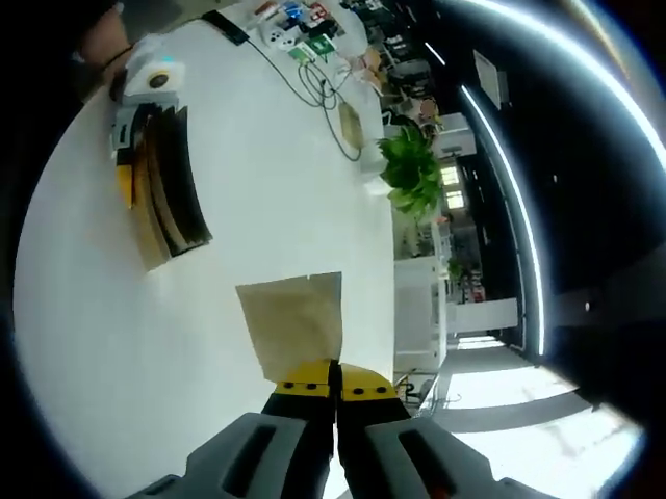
<question>what is distance between pixel (515, 236) and the worktop @ (239, 208)
Use cm.</question>
<answer>roughly 500.3 cm</answer>
<question>How far is pixel (347, 148) away from pixel (408, 111) (cm)?</question>
<answer>It's about 360.8 cm.</answer>
<question>What depth would a depth sensor at the camera report for the worktop @ (239, 208) (cm)?</question>
<answer>It's 34.8 cm away.</answer>
<question>Distance, pixel (349, 329) to pixel (516, 338) (cm)?</question>
<answer>It's about 547.4 cm.</answer>
